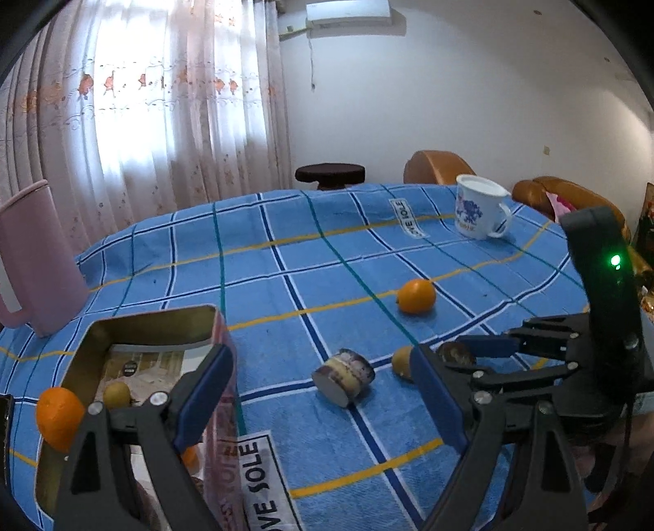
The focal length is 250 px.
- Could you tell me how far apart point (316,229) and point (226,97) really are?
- around 1612 mm
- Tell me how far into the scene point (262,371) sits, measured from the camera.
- around 186 mm
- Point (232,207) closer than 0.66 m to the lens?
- yes
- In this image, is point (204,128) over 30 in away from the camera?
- yes
